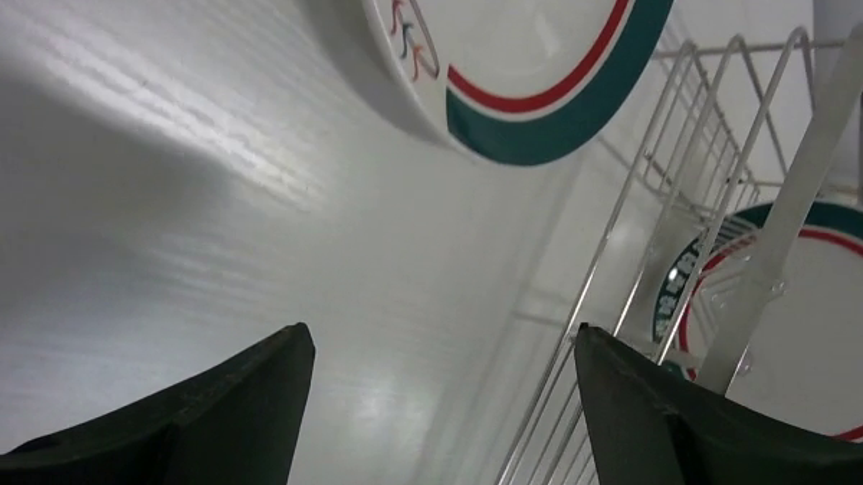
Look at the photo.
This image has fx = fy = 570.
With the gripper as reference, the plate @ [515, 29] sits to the right.
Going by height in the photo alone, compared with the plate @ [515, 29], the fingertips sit lower.
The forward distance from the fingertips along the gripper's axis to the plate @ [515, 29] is 13 cm.
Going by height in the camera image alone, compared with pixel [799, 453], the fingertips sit higher.
